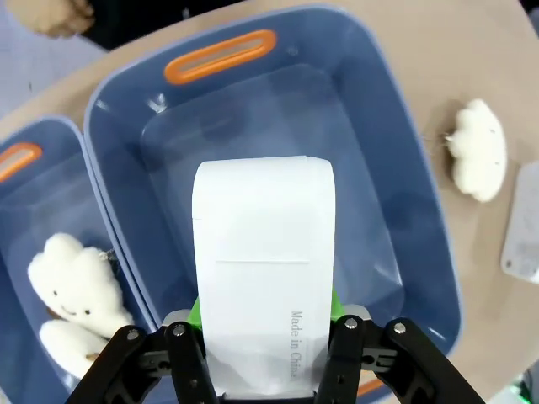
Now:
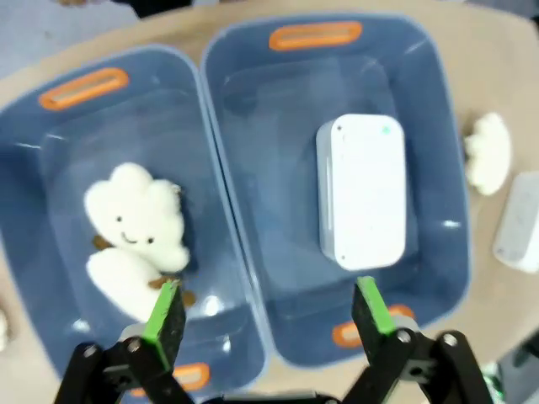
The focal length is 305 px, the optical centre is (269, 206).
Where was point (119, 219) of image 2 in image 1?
[55, 293]
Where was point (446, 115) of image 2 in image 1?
[402, 120]
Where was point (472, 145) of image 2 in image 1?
[457, 143]
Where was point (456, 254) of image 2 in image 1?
[441, 290]
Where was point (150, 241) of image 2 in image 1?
[87, 312]
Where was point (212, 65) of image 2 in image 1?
[105, 122]
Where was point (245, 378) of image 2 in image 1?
out of view
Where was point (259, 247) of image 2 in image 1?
hidden
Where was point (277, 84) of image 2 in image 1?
[201, 120]
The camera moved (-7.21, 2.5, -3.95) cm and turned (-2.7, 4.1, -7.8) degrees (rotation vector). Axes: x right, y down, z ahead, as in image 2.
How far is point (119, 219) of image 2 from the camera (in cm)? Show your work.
Same point in image 1: (55, 293)
Lens distortion: too large to triangulate
Depth by eye ~ 22.6 cm
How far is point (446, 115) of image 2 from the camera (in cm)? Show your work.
Same point in image 1: (402, 120)
Lens distortion: too large to triangulate
Depth by eye ~ 22.6 cm
